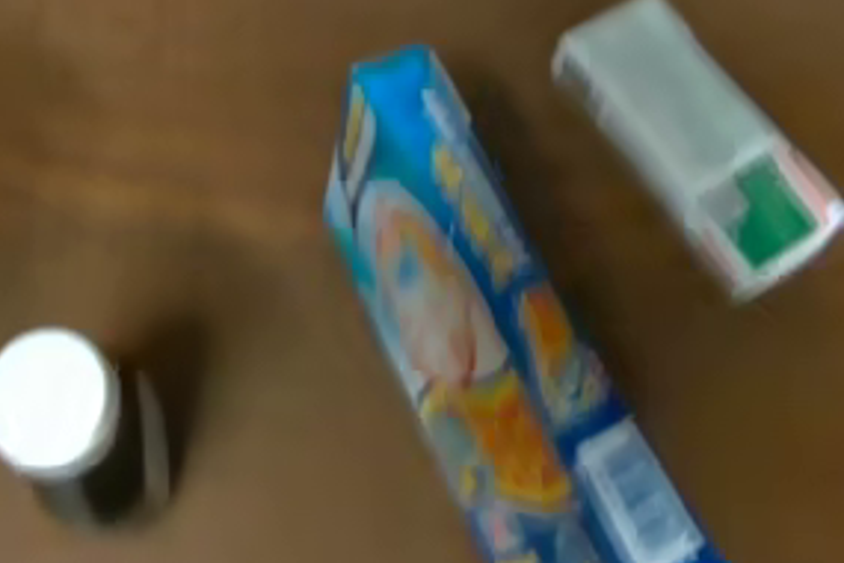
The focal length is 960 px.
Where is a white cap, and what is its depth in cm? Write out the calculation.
Position in the image: (48, 401)
Endpoints: (51, 330), (51, 478)
Apparent size = 478 - 330 = 148 px
Physical size ≈ 3.5 cm
Depth = focal length × physical size / apparent size = 960 × 3.5 / 148 = 22.7 cm
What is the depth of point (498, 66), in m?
0.410
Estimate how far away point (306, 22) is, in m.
0.412
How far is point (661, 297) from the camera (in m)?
0.369
